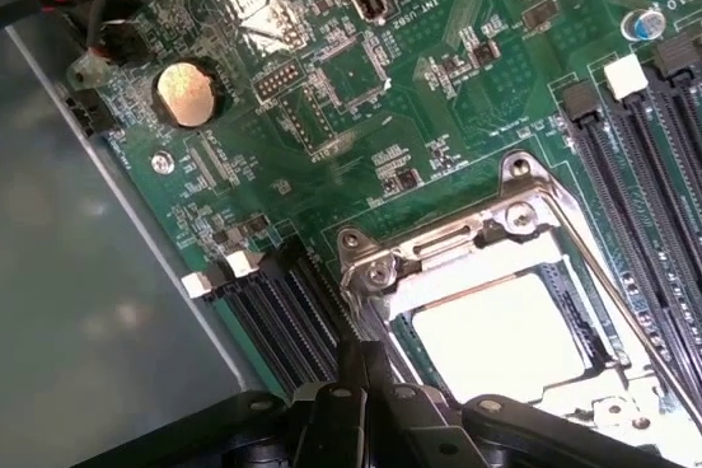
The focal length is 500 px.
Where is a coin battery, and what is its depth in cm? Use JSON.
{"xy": [186, 94], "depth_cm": 15.5}
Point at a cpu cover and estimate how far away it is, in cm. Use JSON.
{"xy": [447, 252], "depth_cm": 15.0}
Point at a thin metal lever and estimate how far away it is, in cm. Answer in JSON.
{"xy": [644, 331], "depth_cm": 14.5}
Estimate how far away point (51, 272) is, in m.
0.141
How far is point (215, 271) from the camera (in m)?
0.161
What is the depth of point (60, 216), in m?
0.151
